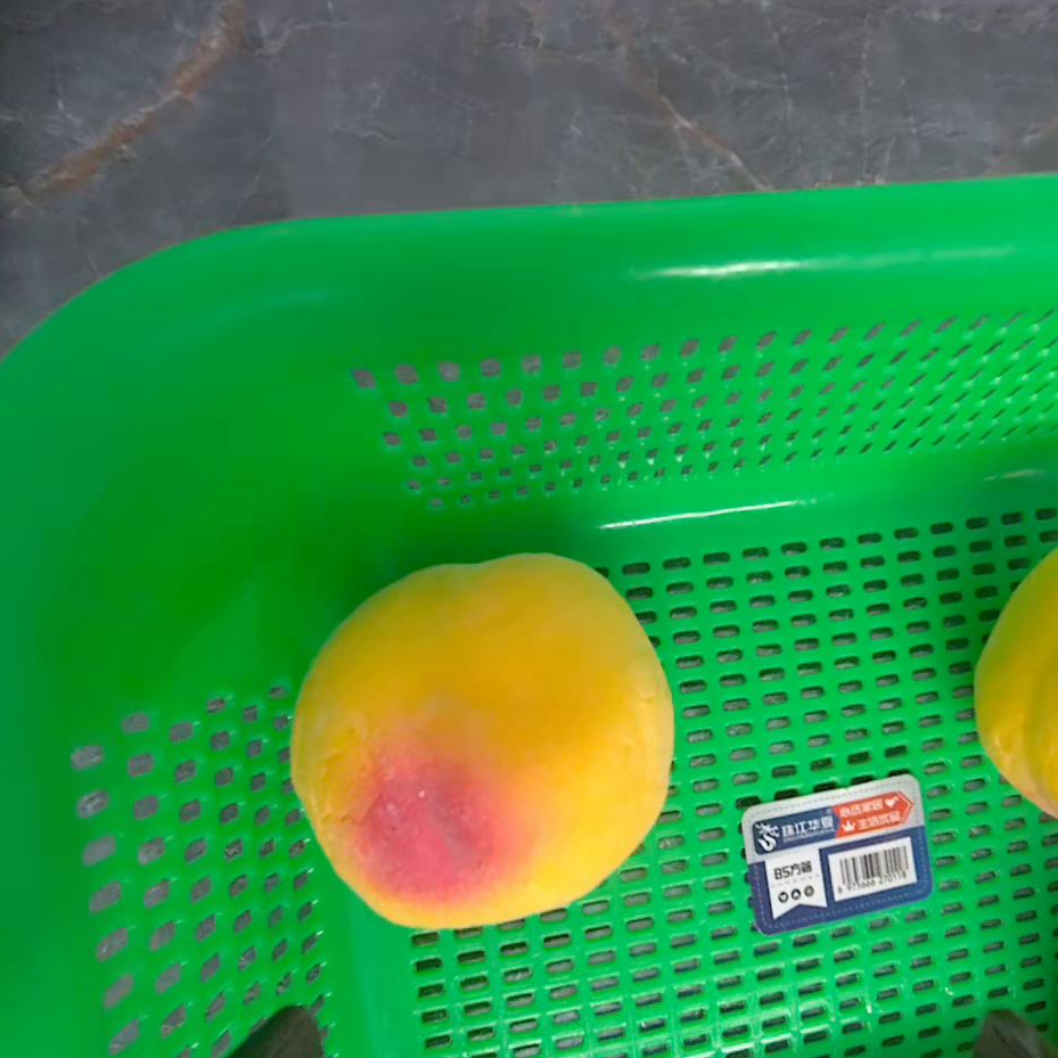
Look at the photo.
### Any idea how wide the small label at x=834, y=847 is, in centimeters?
3.5cm

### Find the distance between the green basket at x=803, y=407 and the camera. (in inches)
6.9in

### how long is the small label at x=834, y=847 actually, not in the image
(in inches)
2.1in

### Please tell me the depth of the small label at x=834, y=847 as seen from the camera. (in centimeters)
22.1cm

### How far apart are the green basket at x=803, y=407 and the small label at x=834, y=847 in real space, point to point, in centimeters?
11.9cm

